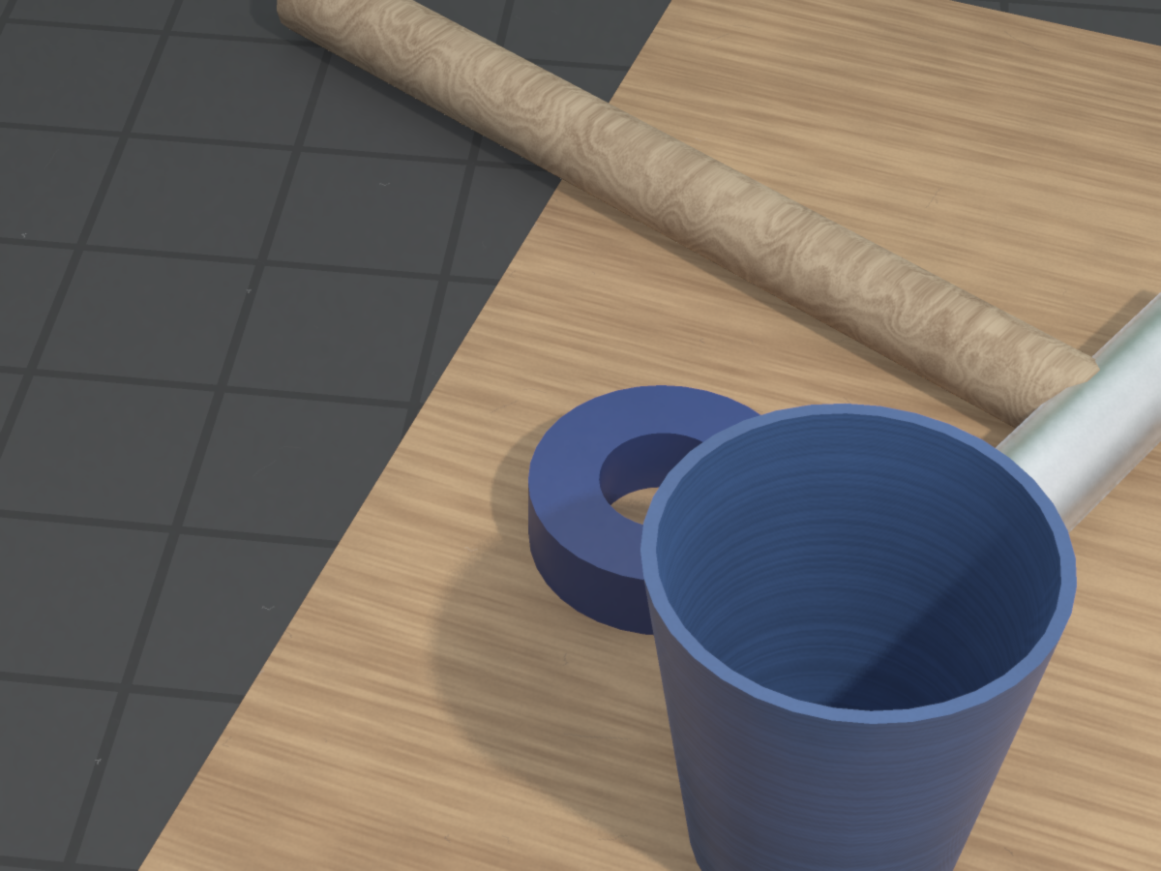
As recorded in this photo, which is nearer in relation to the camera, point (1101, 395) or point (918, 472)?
point (918, 472)

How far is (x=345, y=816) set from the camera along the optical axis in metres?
0.55

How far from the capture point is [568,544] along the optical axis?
588 mm

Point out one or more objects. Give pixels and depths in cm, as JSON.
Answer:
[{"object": "cup", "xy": [848, 616], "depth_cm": 55.1}]

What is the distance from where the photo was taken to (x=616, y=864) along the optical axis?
546 mm

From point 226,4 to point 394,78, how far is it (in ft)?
0.25

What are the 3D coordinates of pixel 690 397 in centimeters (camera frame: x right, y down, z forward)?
(2.7, -0.9, 62.3)

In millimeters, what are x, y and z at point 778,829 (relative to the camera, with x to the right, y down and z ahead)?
(39, 78, 500)

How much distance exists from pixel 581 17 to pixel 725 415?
7.86 inches

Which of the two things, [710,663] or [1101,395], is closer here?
[710,663]

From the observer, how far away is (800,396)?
652 millimetres

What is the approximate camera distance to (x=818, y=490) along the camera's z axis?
53.1 centimetres

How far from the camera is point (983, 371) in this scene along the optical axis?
2.070 feet

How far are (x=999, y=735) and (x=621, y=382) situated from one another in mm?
197

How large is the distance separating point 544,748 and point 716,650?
0.170 feet

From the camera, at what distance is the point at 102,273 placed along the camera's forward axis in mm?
685

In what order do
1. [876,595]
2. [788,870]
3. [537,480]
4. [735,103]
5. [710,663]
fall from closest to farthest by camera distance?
[710,663]
[788,870]
[876,595]
[537,480]
[735,103]

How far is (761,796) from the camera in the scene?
0.49 m
